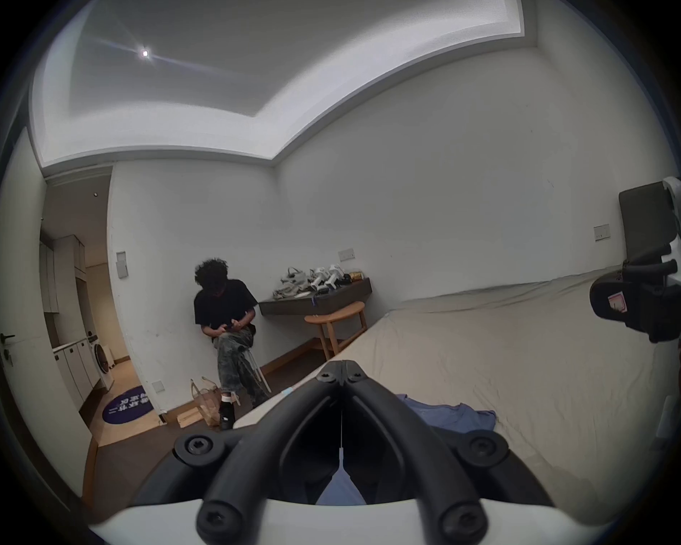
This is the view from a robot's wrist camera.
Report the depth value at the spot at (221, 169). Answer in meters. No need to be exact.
Depth: 1.8 m.
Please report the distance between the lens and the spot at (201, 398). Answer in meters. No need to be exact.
I'd say 1.1 m.
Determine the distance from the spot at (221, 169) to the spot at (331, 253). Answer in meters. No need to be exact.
1.5 m
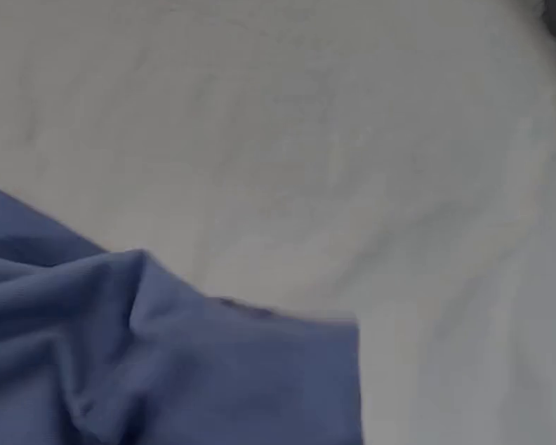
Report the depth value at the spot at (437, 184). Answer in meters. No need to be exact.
Depth: 0.3 m.
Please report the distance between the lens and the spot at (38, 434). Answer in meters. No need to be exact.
I'd say 0.1 m.
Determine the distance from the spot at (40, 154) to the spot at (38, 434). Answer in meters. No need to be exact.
0.1 m
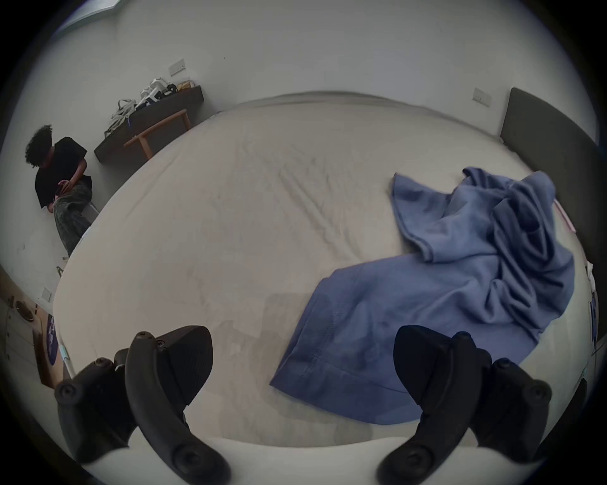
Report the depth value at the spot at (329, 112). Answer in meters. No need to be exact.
Depth: 0.5 m.
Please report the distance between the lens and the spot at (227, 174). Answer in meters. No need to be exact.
I'd say 0.3 m.
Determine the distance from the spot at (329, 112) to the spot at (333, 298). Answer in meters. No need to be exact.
0.6 m
